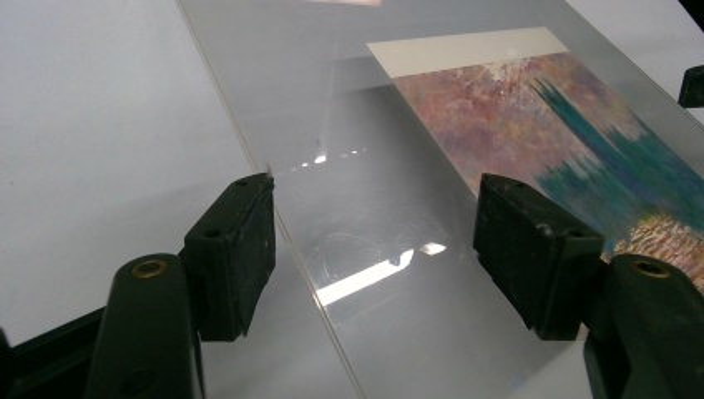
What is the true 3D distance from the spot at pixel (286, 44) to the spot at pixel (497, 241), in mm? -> ~135mm
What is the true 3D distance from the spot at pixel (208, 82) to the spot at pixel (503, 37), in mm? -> ~155mm
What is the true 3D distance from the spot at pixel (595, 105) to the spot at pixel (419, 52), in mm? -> ~98mm
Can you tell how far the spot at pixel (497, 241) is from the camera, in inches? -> ~3.6in
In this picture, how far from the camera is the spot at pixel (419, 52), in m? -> ~0.164m
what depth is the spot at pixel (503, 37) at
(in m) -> ~0.195m
